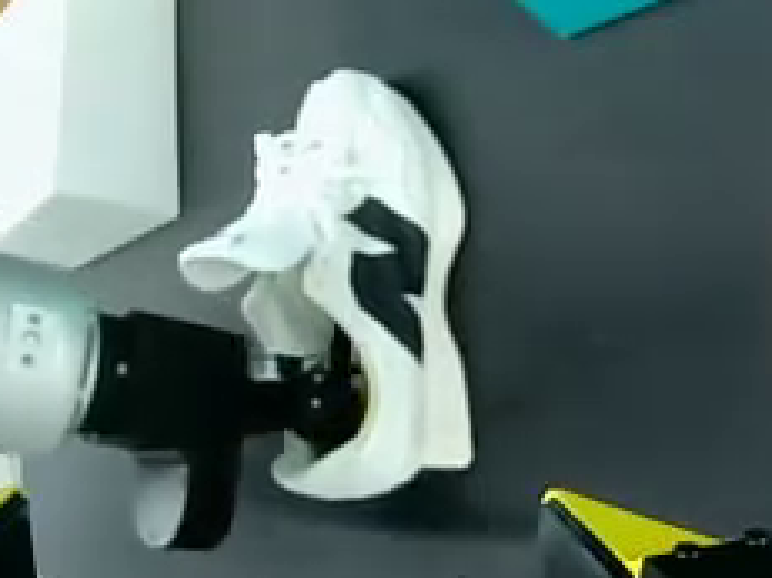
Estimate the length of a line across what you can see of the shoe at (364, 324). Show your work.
True size: about 23.3 cm
Edges: (278, 134), (428, 466)
Apparent size = sqrt((428 - 278)^2 + (466 - 134)^2) = 364 px
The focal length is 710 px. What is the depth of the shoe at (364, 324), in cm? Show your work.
Depth = focal length * true size / apparent size = 710 * 23.3 / 364 = 45.4 cm
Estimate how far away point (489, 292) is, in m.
0.435
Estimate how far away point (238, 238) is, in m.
0.390
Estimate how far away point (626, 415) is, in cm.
35.8
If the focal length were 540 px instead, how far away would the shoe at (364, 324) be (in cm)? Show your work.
Depth = focal length * true size / apparent size = 540 * 23.3 / 364 = 34.6 cm
